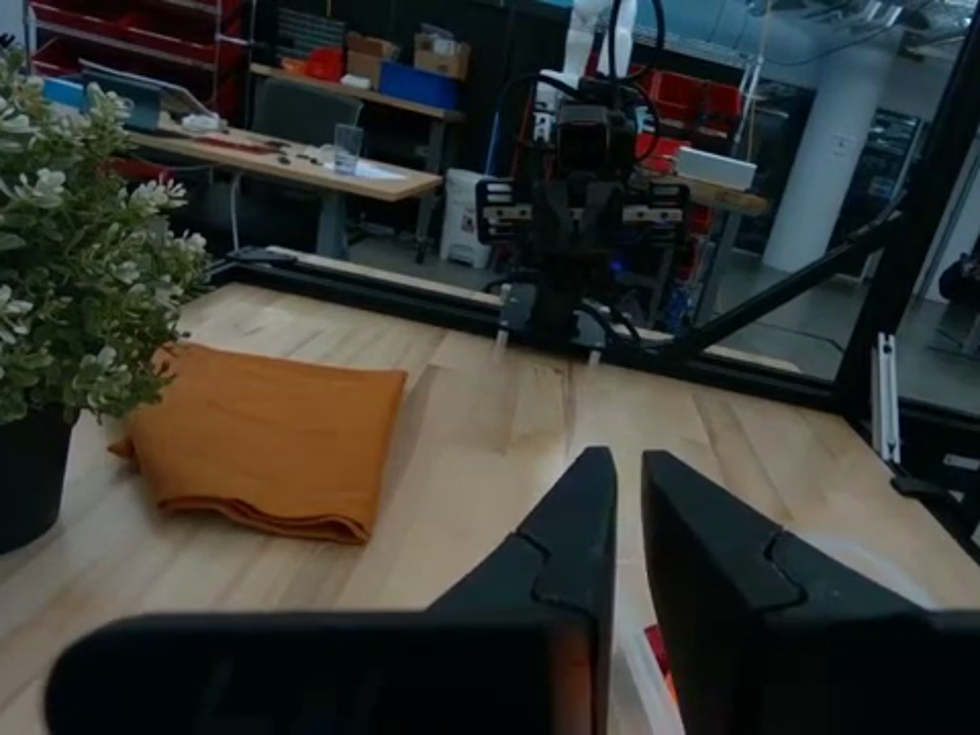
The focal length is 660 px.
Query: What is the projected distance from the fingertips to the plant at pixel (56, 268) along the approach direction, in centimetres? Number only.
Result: 15.0
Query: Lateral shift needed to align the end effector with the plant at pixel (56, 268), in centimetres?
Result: left by 20.6
